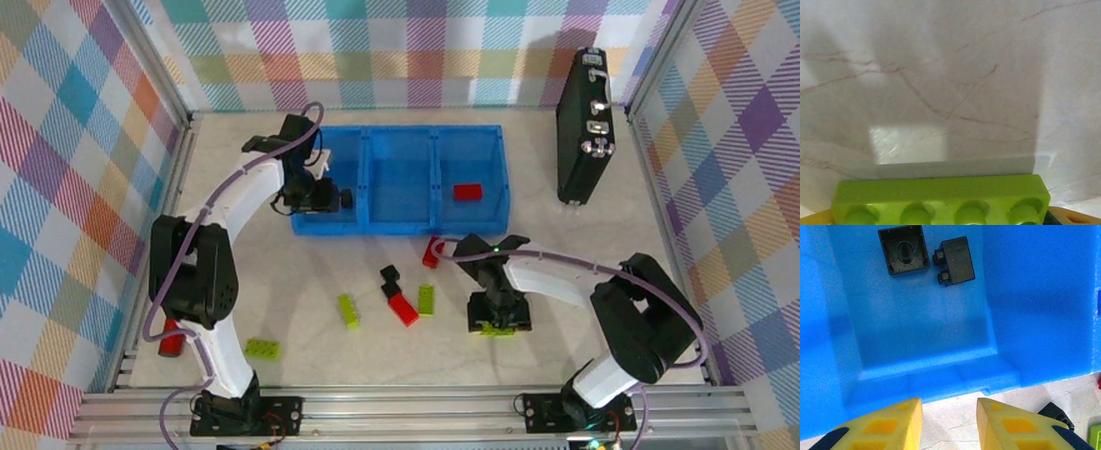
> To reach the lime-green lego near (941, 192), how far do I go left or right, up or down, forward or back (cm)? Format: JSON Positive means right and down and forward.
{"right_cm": -0.1, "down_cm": -1.7, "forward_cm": -0.5}
